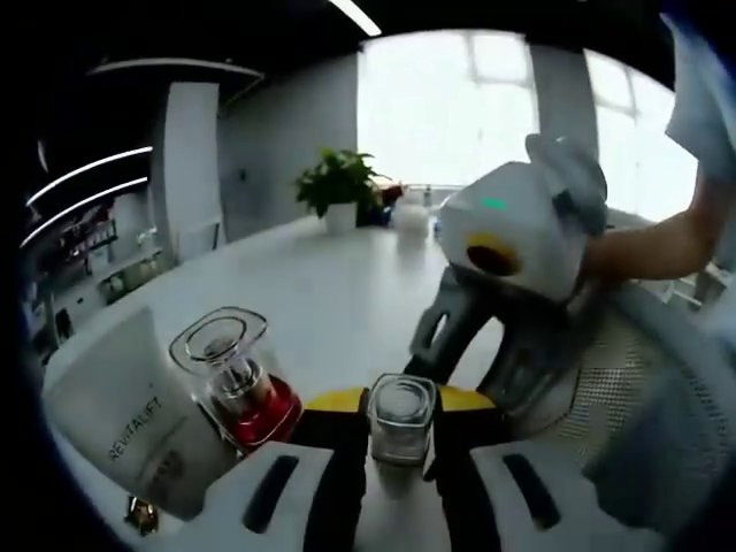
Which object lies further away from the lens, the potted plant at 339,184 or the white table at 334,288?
It's the potted plant.
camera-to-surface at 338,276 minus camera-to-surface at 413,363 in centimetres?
Something like 39.9 cm.
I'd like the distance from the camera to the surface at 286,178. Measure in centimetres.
Roughly 237.3 cm.
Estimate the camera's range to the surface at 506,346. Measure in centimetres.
Roughly 12.1 cm.
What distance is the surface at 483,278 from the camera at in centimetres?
Depth: 11.7 cm.
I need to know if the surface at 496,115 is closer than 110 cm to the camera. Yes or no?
No.
